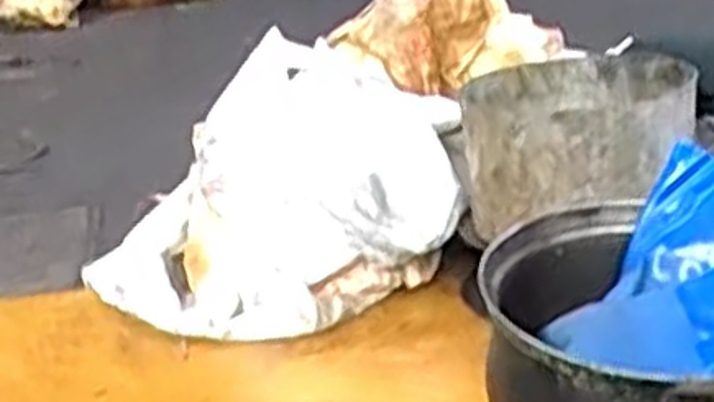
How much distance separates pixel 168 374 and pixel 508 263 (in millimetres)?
550

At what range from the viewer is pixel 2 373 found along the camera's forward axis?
1225 millimetres

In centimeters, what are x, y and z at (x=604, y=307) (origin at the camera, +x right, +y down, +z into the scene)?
(17.2, 7.4, 78.3)

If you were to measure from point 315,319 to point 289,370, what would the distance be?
9.1cm

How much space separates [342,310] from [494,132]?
0.286 metres

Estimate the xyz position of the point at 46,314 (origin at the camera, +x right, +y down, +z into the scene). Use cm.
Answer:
(-38.4, 14.0, 135.4)

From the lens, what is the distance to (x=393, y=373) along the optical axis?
1.230 metres

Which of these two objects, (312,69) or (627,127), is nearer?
(627,127)

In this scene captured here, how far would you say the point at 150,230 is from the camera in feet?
4.621

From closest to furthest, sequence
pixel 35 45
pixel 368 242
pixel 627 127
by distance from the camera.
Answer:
pixel 627 127 < pixel 368 242 < pixel 35 45

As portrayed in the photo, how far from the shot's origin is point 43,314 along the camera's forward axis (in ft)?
4.445

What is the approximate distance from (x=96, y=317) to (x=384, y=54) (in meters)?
0.542

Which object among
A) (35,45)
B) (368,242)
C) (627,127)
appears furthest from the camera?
(35,45)

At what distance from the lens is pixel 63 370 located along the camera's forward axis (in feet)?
4.086

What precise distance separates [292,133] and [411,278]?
0.766ft

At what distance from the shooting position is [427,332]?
1305mm

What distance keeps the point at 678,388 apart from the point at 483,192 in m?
0.596

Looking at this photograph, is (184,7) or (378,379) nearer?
(378,379)

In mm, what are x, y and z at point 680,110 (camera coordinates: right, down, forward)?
(347, -97, 1214)

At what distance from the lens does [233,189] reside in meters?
1.390

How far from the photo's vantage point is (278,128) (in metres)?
1.399

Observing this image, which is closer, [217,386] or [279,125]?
[217,386]

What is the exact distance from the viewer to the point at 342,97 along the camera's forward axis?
1.396m
